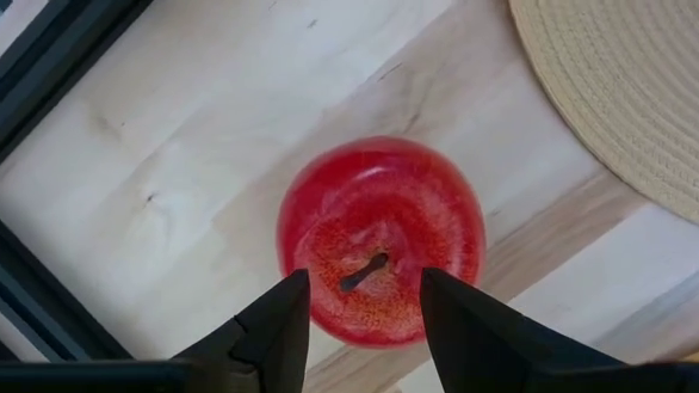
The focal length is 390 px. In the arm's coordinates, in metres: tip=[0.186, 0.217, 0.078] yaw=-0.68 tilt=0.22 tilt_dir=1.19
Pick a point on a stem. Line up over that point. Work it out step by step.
Stem: at (360, 274)
Where the gripper would land: (363, 269)
Error right in the image ≈ -0.002 m
Error up in the image ≈ -0.001 m
Image right, in the arm's axes = (cos(yaw), sin(yaw)) = (cos(-0.68), sin(-0.68)) = (0.778, -0.629)
Image up, in the arm's axes = (-sin(yaw), cos(yaw)) = (0.629, 0.778)
Move = error right * image right + error up * image up = -0.002 * (0.778, -0.629) + (-0.001) * (0.629, 0.778) = (-0.002, 0.000) m
Goal = tip + move = (0.186, 0.217) + (-0.002, 0.000) = (0.184, 0.217) m
Distance to move = sqrt((-0.002)^2 + 0.000^2) = 0.002 m
Already lined up (within 0.02 m)? 0.002 < 0.02, so yes
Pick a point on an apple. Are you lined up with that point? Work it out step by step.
Apple: at (379, 227)
Where the gripper would land: (363, 269)
Error right in the image ≈ 0.005 m
Error up in the image ≈ 0.014 m
Image right, in the arm's axes = (cos(yaw), sin(yaw)) = (cos(-0.68), sin(-0.68)) = (0.778, -0.629)
Image up, in the arm's axes = (-sin(yaw), cos(yaw)) = (0.629, 0.778)
Move = error right * image right + error up * image up = 0.005 * (0.778, -0.629) + 0.014 * (0.629, 0.778) = (0.013, 0.008) m
Goal = tip + move = (0.186, 0.217) + (0.013, 0.008) = (0.199, 0.225) m
Distance to move = sqrt(0.013^2 + 0.008^2) = 0.015 m
Lined up (within 0.02 m)? 0.015 < 0.02, so yes
